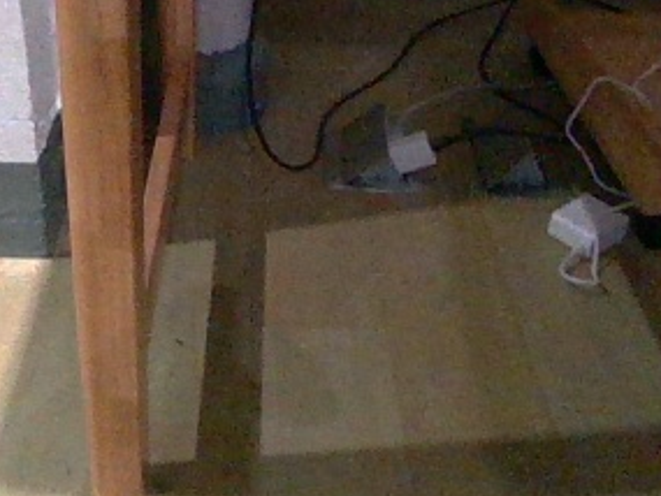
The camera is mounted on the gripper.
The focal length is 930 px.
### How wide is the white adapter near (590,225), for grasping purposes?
6.3 cm

